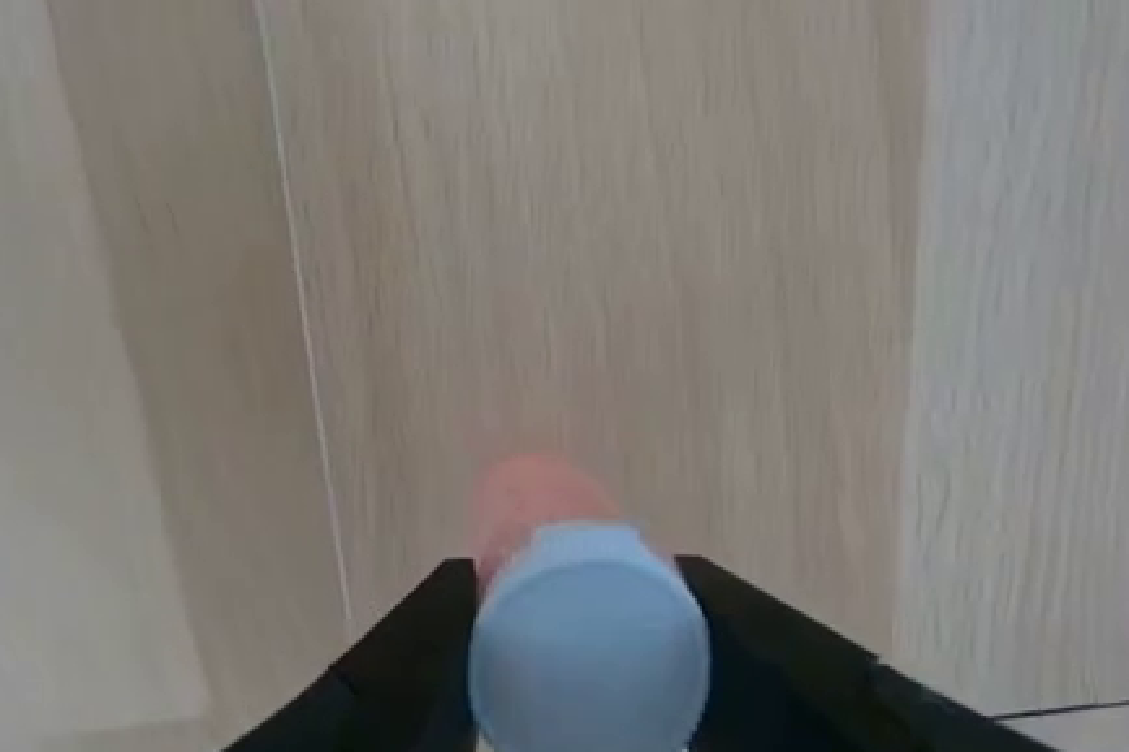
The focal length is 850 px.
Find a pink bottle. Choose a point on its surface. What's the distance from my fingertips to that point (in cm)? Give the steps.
Where the fingertips would meet: pixel (576, 602), depth ≈ 10.9 cm
Pink bottle: pixel (568, 633), depth ≈ 8.8 cm
Ahead = object depth - fingertip depth = 8.8 - 10.9 = -2.1 cm
Right of the fingertips ≈ -0.3 cm
Down from the fingertips ≈ 0.0 cm
Distance = √(ahead² + right² + down²) = √((-2.1)² + (-0.3)² + 0.0²) = 2.1 cm
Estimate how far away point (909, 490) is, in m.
0.16
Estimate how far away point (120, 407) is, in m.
0.20
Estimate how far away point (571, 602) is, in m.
0.09
